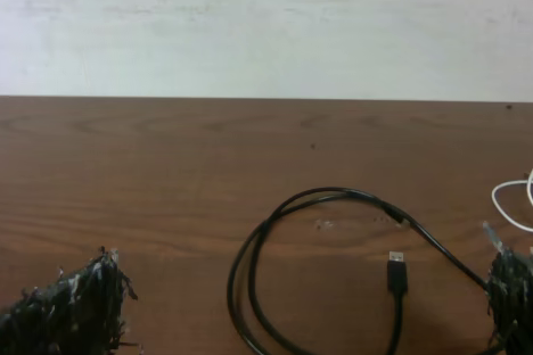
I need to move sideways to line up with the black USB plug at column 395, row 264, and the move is 3.2 inches to the right.
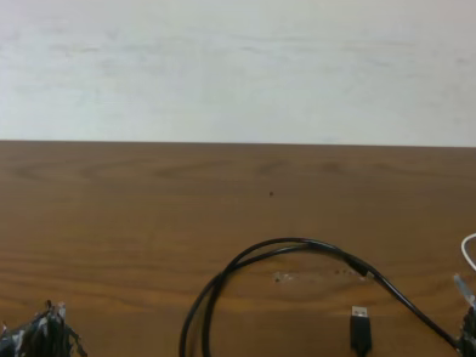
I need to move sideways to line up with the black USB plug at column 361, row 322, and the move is 3.2 inches to the right.
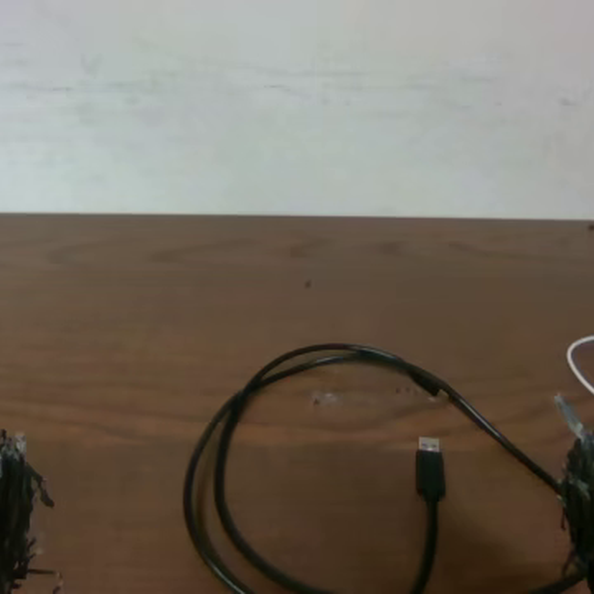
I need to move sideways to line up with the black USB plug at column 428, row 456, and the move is 3.2 inches to the right.
